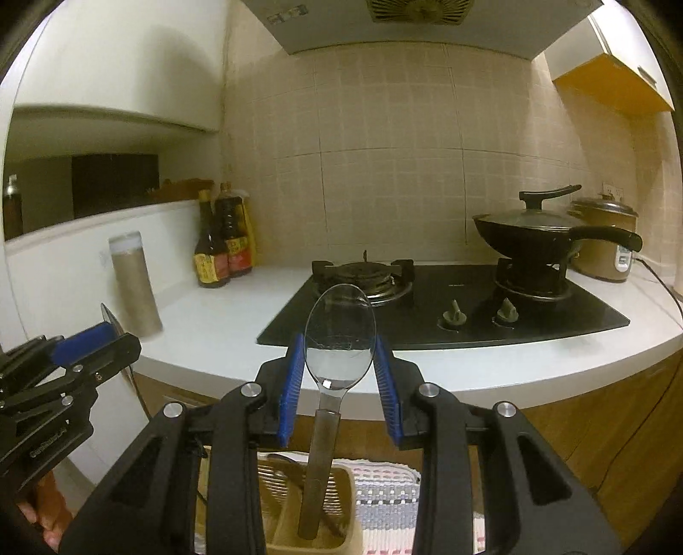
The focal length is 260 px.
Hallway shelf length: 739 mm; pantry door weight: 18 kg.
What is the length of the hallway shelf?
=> 739 mm
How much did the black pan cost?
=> Can't tell from the photo
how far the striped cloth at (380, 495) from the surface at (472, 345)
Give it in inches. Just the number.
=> 9.3
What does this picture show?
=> A kitchen seen from a gripper camera, with a black two-burner gas stove on a white counter, a lidded pan, bottles against the wall and a spoon-like utensil between the gripper's jaws.
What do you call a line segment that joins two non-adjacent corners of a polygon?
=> It is called a diagonal.
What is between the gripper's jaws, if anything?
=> A large spoon-like utensil
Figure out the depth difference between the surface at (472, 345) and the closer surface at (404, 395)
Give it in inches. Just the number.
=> 9.8
